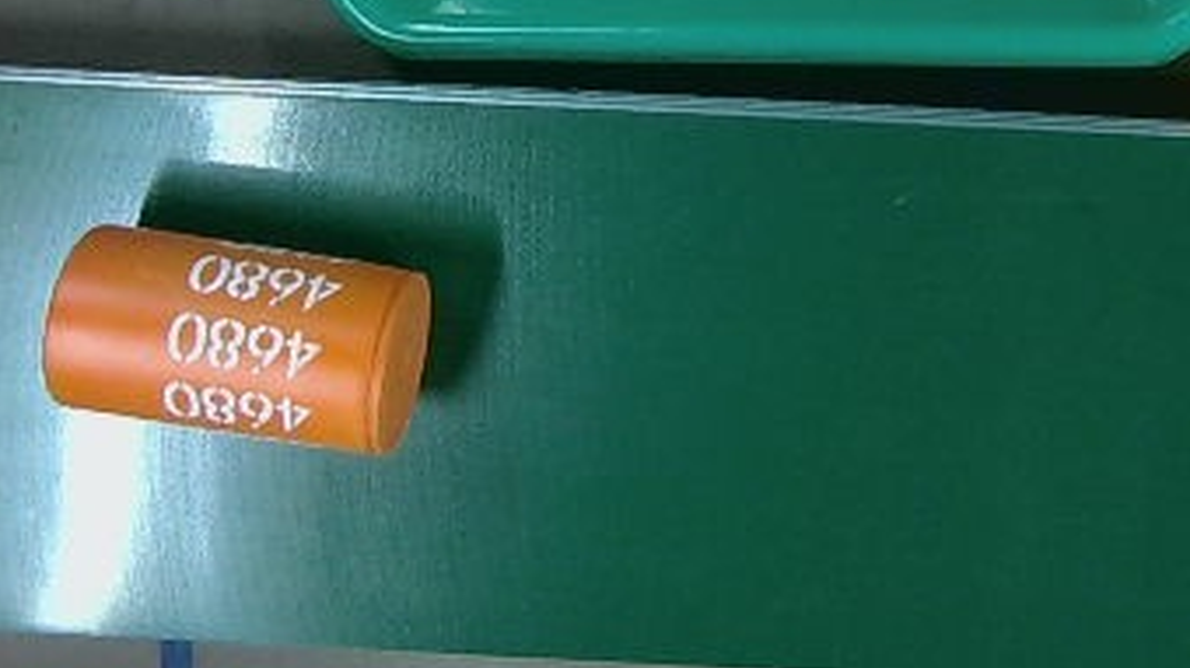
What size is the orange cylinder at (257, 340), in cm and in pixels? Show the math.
Actual span ≈ 8.8 cm
Edges: (51, 309), (421, 366)
Span in pixels = √((421 - 51)² + (366 - 309)²) = 374 px
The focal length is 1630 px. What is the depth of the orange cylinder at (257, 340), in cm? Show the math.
Depth = focal length × actual span / span in pixels = 1630 × 8.8 / 374 = 38.4 cm
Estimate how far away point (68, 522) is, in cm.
43.0
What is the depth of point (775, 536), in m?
0.425
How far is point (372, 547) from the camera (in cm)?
43.0
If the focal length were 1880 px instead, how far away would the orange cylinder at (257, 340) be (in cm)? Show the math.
Depth = focal length × actual span / span in pixels = 1880 × 8.8 / 374 = 44.2 cm
